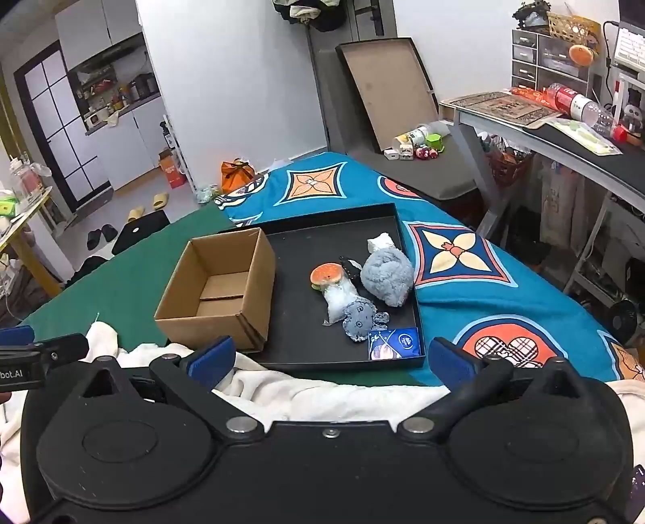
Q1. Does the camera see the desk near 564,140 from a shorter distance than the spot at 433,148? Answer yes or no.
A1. Yes.

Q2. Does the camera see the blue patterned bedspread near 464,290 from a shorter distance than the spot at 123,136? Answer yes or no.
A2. Yes.

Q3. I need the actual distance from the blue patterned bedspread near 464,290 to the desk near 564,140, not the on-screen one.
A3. approx 31.1 cm

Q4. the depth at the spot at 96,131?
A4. Around 191.1 cm.

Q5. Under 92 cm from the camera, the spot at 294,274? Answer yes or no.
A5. Yes.

